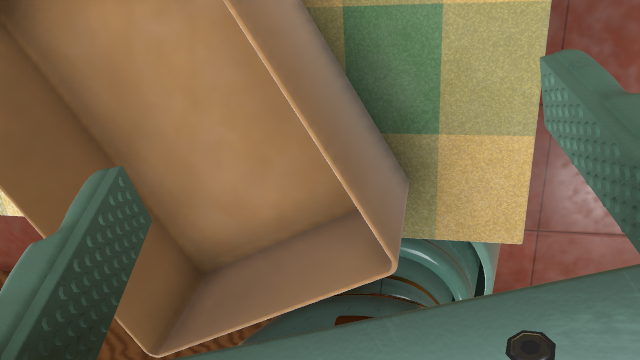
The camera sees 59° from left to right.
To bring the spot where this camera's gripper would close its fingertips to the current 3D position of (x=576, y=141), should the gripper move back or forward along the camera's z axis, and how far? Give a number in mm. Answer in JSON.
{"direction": "back", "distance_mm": 29}

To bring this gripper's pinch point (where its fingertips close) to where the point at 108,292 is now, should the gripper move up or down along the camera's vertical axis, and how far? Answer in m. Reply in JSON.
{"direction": "down", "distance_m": 0.036}

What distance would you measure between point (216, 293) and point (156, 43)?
0.244m

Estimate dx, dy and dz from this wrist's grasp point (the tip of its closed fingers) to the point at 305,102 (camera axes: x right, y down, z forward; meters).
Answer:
(-0.012, -0.043, 0.234)

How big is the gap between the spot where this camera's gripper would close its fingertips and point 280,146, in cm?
38.4

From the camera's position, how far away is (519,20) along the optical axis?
1.450 ft

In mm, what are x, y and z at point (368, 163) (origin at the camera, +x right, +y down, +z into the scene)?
(38, -13, 446)

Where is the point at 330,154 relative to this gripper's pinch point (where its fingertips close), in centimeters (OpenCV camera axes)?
(0.5, -0.8, 23.5)

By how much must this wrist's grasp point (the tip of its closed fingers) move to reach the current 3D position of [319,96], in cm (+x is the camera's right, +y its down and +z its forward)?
(-0.3, -5.1, 26.0)

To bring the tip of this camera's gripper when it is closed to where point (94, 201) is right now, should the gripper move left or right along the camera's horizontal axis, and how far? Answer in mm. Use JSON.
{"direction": "left", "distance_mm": 58}

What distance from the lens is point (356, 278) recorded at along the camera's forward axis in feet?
1.438

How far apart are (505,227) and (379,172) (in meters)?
0.152

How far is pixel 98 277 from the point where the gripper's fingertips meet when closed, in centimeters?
6.6

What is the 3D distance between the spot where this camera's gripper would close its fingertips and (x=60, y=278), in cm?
7.2

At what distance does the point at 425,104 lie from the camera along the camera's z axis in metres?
0.490

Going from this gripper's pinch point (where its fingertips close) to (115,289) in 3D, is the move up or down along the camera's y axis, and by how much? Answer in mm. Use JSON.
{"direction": "down", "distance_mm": 36}

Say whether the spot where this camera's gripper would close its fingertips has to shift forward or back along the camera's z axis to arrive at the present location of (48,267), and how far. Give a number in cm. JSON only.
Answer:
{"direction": "back", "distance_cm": 3.3}

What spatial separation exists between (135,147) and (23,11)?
15.7cm

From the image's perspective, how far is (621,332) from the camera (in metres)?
0.056

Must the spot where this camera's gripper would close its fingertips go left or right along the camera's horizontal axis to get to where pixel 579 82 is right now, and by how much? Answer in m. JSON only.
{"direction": "right", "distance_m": 0.054}
